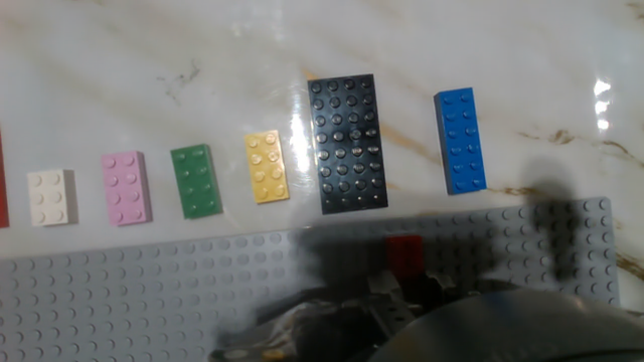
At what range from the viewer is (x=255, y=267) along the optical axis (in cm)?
21.5

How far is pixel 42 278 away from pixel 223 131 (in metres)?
0.106

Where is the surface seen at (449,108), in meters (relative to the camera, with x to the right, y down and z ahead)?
(0.057, -0.036, 0.214)

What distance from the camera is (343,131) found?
0.217 meters

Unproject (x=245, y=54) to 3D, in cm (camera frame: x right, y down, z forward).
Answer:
(-4.0, -6.2, 21.8)

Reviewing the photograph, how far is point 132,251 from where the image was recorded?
212 millimetres

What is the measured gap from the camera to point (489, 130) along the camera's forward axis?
0.224m

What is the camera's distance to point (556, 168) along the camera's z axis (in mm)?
225

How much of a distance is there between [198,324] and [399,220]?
10.7 cm

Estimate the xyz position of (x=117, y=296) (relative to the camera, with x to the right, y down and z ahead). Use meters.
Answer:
(-0.097, 0.052, 0.211)

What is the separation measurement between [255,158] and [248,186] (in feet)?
0.052

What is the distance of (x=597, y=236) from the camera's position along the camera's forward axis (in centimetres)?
22.5

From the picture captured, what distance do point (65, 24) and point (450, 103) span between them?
0.600 feet

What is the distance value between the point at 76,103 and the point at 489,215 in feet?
0.662

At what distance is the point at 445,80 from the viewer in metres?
0.223

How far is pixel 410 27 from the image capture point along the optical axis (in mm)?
222

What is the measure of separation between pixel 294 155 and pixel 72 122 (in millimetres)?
103

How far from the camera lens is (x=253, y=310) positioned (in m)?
0.215
